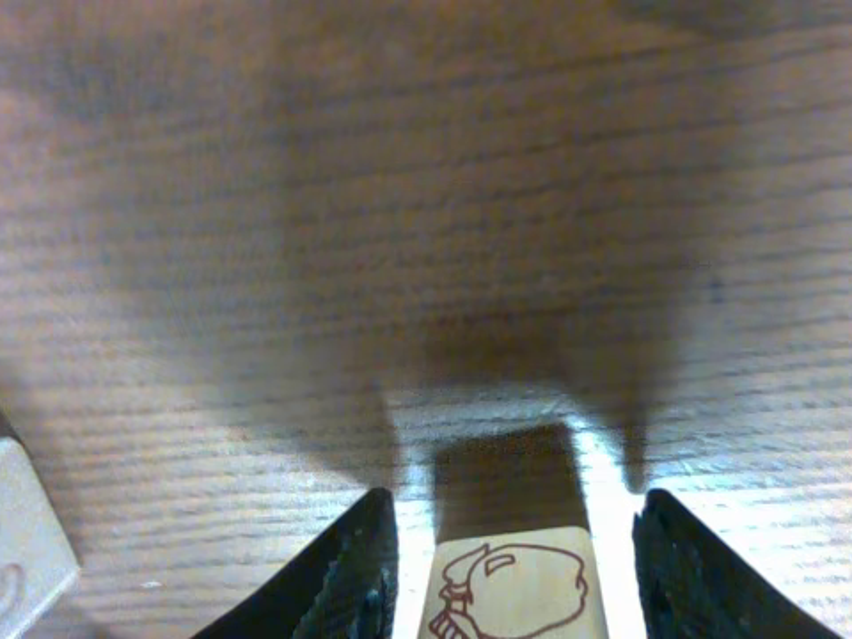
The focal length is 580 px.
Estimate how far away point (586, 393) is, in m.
0.095
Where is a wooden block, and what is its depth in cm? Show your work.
Pixel: (513, 583)
Opposite edges: (430, 583), (597, 583)
Size in the image = 597 - 430 = 167 px
Physical size ~ 2.5 cm
Distance = focal length * physical size / size in the image = 580 * 2.5 / 167 = 8.7 cm
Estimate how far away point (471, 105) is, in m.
0.080
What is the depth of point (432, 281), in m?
0.088
